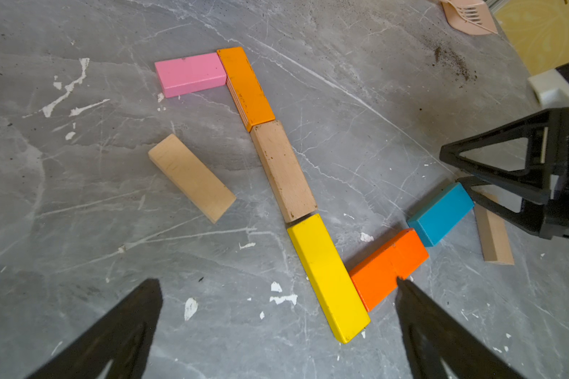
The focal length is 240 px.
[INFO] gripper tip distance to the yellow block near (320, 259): 116 millimetres
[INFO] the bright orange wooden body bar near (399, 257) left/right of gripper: Right
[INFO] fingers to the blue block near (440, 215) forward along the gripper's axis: 141 millimetres
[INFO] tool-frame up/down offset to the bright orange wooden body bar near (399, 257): 91 millimetres down
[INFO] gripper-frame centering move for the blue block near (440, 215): 178 millimetres to the right and 80 millimetres down
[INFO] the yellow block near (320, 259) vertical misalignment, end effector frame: 74 millimetres down
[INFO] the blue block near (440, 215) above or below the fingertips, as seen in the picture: Above
